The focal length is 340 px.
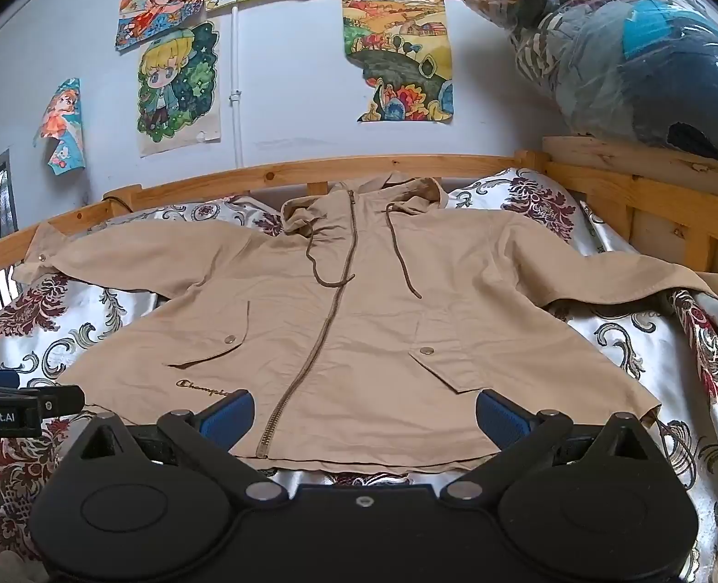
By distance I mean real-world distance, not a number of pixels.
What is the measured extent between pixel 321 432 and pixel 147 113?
947mm

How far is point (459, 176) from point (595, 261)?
41.0 centimetres

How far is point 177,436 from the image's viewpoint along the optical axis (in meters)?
0.07

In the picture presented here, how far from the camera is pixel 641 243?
42.7 cm

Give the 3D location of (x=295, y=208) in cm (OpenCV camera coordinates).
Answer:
(-13.0, -17.0, 67.7)

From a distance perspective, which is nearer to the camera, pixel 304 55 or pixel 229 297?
pixel 229 297

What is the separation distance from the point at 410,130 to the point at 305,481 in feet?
2.60

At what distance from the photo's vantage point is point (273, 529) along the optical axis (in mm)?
44

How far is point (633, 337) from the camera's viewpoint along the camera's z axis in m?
0.25

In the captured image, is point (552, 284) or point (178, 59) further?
point (178, 59)

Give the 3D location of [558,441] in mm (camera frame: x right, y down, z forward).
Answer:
(48, 36, 67)

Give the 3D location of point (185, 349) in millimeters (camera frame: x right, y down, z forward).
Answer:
(-213, 69, 378)

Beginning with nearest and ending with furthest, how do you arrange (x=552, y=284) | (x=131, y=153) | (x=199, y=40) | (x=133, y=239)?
(x=552, y=284) < (x=133, y=239) < (x=199, y=40) < (x=131, y=153)

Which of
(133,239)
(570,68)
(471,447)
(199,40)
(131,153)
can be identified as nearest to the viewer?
(471,447)

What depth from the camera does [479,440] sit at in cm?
22.8

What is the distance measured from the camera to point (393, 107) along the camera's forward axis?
0.75 m

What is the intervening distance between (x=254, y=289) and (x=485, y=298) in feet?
1.11

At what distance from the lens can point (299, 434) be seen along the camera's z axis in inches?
9.36

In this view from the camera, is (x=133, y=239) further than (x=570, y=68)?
Yes

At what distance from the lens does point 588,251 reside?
481 millimetres

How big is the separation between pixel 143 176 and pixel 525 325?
97.3 cm

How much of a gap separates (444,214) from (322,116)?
41.3 cm

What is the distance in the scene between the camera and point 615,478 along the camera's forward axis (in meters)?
0.05
